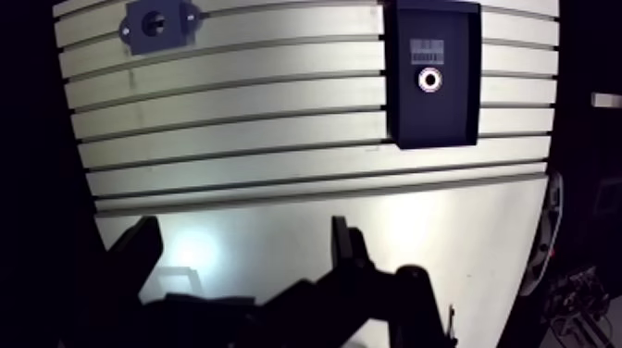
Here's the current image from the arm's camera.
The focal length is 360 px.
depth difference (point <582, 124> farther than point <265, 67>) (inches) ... 41.5
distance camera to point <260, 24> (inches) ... 16.9
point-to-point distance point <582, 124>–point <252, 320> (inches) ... 83.7
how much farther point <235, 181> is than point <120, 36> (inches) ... 4.3
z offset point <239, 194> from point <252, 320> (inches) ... 17.3
